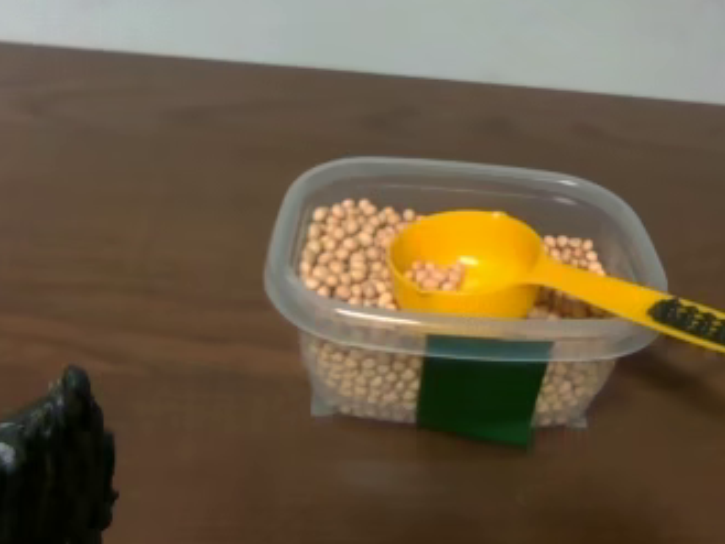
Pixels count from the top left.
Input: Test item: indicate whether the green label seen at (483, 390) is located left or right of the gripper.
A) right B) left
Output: A) right
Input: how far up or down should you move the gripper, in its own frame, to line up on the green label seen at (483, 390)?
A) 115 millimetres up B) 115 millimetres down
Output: B) 115 millimetres down
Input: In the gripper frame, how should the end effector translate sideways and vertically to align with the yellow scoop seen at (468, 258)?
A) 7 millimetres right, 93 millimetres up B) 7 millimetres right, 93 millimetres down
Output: B) 7 millimetres right, 93 millimetres down
